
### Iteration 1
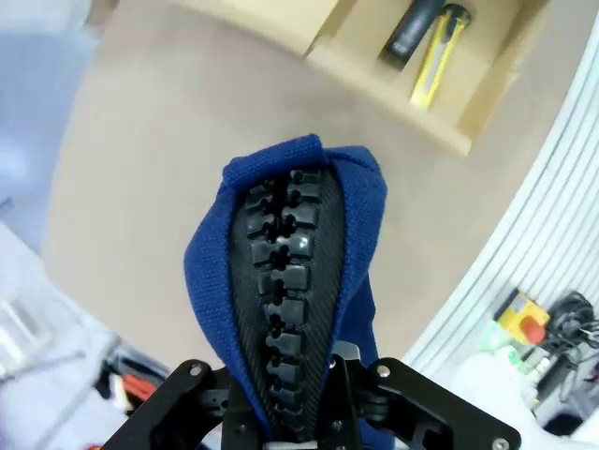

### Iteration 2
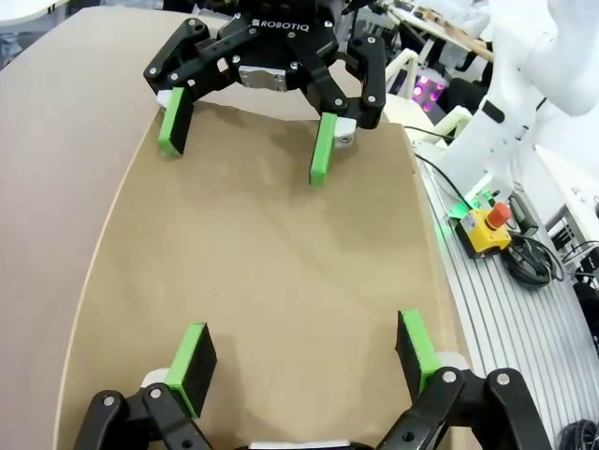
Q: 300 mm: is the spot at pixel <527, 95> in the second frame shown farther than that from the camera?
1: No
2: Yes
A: 2
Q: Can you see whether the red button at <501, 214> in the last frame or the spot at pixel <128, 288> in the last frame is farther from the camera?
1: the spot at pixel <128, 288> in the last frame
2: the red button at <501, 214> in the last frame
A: 2
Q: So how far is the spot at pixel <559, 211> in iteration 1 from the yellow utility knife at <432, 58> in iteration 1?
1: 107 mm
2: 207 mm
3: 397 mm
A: 3
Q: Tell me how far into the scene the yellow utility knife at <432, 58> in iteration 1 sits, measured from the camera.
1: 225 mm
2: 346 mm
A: 2
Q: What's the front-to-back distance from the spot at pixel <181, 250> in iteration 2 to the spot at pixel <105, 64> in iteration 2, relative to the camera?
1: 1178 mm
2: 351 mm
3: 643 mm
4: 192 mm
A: 4
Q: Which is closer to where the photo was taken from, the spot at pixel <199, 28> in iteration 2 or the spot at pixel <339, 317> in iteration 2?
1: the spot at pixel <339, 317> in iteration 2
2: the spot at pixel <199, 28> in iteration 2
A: 1
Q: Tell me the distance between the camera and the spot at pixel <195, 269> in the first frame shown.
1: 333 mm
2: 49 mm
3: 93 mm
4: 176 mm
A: 3
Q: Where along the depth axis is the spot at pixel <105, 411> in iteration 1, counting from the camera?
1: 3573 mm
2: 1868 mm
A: 2
